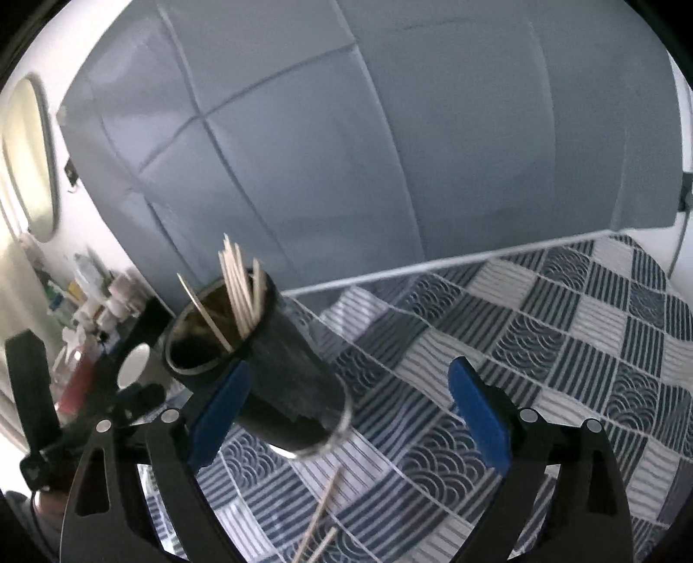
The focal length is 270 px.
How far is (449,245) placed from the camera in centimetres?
34.8

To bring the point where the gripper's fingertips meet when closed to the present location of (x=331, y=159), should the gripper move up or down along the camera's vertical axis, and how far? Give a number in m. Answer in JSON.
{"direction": "up", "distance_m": 0.187}

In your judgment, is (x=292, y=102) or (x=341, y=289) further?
(x=341, y=289)

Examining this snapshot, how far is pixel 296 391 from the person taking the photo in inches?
7.21

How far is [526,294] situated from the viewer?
279mm

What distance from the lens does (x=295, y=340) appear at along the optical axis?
184 millimetres

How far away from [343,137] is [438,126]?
10.8 cm

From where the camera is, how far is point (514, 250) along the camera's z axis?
1.086ft

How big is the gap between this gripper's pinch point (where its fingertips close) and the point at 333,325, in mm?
233

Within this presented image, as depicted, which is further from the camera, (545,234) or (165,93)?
(545,234)

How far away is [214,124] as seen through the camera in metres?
0.261

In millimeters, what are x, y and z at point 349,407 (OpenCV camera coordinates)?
(4, 123, 256)

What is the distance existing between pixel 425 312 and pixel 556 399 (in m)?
0.192

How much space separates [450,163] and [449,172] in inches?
0.48

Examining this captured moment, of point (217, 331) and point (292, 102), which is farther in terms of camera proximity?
point (292, 102)

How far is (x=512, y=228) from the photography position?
31.2 centimetres

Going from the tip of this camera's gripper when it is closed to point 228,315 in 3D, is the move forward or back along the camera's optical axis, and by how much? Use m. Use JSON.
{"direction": "forward", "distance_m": 0.092}

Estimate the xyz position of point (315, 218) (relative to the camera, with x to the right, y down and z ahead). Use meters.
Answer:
(-0.040, -0.093, 0.347)

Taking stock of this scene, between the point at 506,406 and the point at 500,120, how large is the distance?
29.9 centimetres

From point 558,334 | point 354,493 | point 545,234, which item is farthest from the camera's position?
point 545,234

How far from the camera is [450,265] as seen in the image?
1.193ft

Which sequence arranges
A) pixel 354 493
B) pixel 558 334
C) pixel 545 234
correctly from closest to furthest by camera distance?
pixel 354 493 → pixel 558 334 → pixel 545 234

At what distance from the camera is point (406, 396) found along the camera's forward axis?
0.249m

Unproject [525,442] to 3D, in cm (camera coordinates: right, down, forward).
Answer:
(5.1, 4.4, 5.3)

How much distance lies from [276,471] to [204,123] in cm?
42.0

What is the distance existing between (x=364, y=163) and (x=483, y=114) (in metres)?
0.154

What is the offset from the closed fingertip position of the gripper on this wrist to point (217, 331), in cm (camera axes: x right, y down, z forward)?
(-11.1, 0.1, 8.0)
